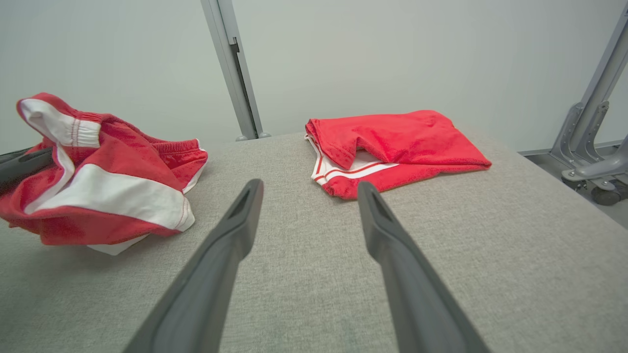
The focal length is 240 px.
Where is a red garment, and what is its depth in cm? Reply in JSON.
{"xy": [391, 150], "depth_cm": 28.4}
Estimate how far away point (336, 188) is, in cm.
24.7
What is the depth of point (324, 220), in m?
0.236
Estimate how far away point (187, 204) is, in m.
0.238
